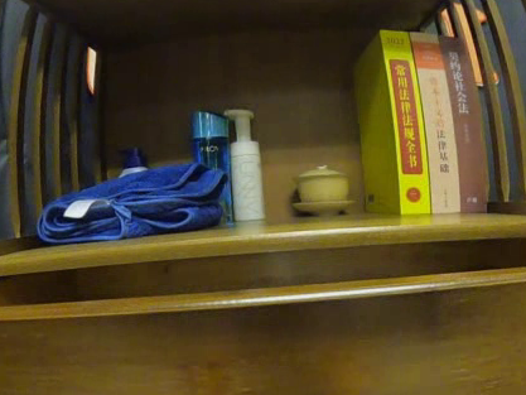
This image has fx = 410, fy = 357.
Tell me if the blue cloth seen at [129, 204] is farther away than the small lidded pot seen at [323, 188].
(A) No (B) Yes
A
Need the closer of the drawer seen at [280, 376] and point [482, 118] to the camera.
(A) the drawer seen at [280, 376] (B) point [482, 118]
A
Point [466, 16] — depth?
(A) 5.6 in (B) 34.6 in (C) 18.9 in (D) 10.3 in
C
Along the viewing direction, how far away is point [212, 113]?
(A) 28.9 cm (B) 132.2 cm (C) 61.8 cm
C
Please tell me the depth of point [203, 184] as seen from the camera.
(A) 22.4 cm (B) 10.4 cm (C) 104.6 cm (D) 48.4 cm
D
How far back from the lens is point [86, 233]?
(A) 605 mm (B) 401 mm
B
